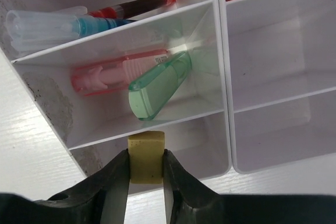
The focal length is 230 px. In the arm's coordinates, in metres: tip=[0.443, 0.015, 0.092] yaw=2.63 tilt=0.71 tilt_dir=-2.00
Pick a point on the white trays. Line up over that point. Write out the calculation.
White trays: at (222, 75)
Going straight down, the gripper lands at: (145, 155)
Error right in the picture ≈ 0.041 m
Error up in the picture ≈ 0.049 m
Picture right, in the arm's axes = (cos(yaw), sin(yaw)) = (cos(2.63), sin(2.63)) = (-0.872, 0.490)
Picture up, in the arm's axes = (-sin(yaw), cos(yaw)) = (-0.490, -0.872)
Move = error right × picture right + error up × picture up = 0.041 × (-0.872, 0.490) + 0.049 × (-0.490, -0.872) = (-0.060, -0.023) m
New position = tip + move = (0.443, 0.015) + (-0.060, -0.023) = (0.383, -0.008) m
Distance to move = √((-0.060)² + (-0.023)²) = 0.064 m
Lined up already (within 0.02 m)? 0.064 ≥ 0.02, so no
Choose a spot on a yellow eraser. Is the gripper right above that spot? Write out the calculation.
Yellow eraser: at (146, 152)
Going straight down, the gripper lands at: (145, 155)
Error right in the picture ≈ 0.002 m
Error up in the picture ≈ 0.006 m
Picture right, in the arm's axes = (cos(yaw), sin(yaw)) = (cos(2.63), sin(2.63)) = (-0.872, 0.490)
Picture up, in the arm's axes = (-sin(yaw), cos(yaw)) = (-0.490, -0.872)
Move = error right × picture right + error up × picture up = 0.002 × (-0.872, 0.490) + 0.006 × (-0.490, -0.872) = (-0.005, -0.004) m
New position = tip + move = (0.443, 0.015) + (-0.005, -0.004) = (0.438, 0.011) m
Distance to move = √((-0.005)² + (-0.004)²) = 0.006 m
Lined up (within 0.02 m)? 0.006 < 0.02, so yes
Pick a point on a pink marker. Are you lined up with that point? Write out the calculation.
Pink marker: at (105, 75)
Going straight down, the gripper lands at: (145, 155)
Error right in the picture ≈ -0.030 m
Error up in the picture ≈ 0.052 m
Picture right, in the arm's axes = (cos(yaw), sin(yaw)) = (cos(2.63), sin(2.63)) = (-0.872, 0.490)
Picture up, in the arm's axes = (-sin(yaw), cos(yaw)) = (-0.490, -0.872)
Move = error right × picture right + error up × picture up = -0.030 × (-0.872, 0.490) + 0.052 × (-0.490, -0.872) = (0.001, -0.060) m
New position = tip + move = (0.443, 0.015) + (0.001, -0.060) = (0.444, -0.045) m
Distance to move = √(0.001² + (-0.060)²) = 0.060 m
Lined up (within 0.02 m)? 0.060 ≥ 0.02, so no
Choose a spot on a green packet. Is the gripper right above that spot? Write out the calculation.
Green packet: at (155, 87)
Going straight down, the gripper lands at: (145, 155)
Error right in the picture ≈ 0.006 m
Error up in the picture ≈ 0.044 m
Picture right, in the arm's axes = (cos(yaw), sin(yaw)) = (cos(2.63), sin(2.63)) = (-0.872, 0.490)
Picture up, in the arm's axes = (-sin(yaw), cos(yaw)) = (-0.490, -0.872)
Move = error right × picture right + error up × picture up = 0.006 × (-0.872, 0.490) + 0.044 × (-0.490, -0.872) = (-0.027, -0.035) m
New position = tip + move = (0.443, 0.015) + (-0.027, -0.035) = (0.416, -0.020) m
Distance to move = √((-0.027)² + (-0.035)²) = 0.044 m
Lined up (within 0.02 m)? 0.044 ≥ 0.02, so no
